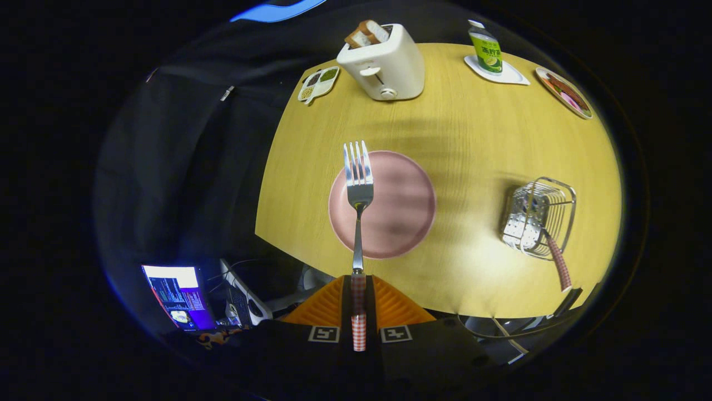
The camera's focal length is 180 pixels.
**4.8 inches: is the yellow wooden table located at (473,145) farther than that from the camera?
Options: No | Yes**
Yes

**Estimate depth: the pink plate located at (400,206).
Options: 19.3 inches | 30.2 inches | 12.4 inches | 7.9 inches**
12.4 inches

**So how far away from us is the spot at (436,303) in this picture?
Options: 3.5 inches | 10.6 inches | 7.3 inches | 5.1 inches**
10.6 inches

